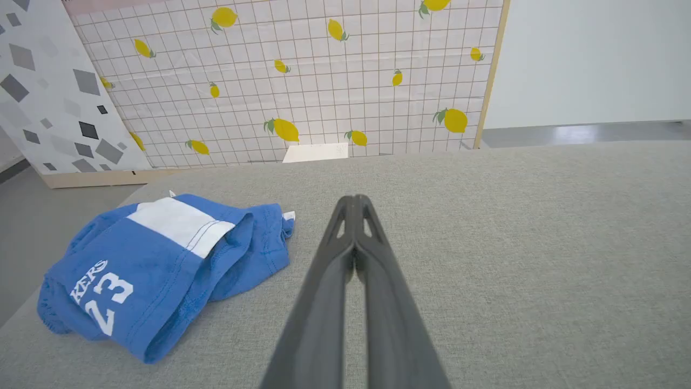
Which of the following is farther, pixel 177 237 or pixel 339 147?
pixel 339 147

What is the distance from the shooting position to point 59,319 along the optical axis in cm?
20.6

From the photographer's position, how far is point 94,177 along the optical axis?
106.9 cm

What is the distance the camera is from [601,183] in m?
0.323

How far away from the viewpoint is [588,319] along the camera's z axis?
195 mm

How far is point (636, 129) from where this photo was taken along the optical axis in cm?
105.3

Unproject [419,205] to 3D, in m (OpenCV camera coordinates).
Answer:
(0.092, 0.025, 0.316)

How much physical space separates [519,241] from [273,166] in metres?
0.353

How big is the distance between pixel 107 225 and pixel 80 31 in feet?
2.871

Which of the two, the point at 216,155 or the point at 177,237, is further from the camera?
the point at 216,155

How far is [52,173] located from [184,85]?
81.7cm

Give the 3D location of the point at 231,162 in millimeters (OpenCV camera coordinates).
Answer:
(-429, -82, 1001)

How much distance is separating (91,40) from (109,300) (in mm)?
956

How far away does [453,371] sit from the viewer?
0.178 m

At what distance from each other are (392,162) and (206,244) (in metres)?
0.285

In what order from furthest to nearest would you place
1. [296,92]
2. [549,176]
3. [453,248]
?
[296,92], [549,176], [453,248]

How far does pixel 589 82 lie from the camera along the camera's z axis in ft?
3.126

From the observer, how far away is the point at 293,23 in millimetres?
726

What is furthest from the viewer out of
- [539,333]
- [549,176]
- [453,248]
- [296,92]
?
[296,92]

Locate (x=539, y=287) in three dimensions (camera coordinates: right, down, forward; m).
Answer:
(0.168, 0.089, 0.219)

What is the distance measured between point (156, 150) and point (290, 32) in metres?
0.679

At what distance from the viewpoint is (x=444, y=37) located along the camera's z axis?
0.739 metres

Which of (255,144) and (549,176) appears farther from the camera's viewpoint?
(255,144)
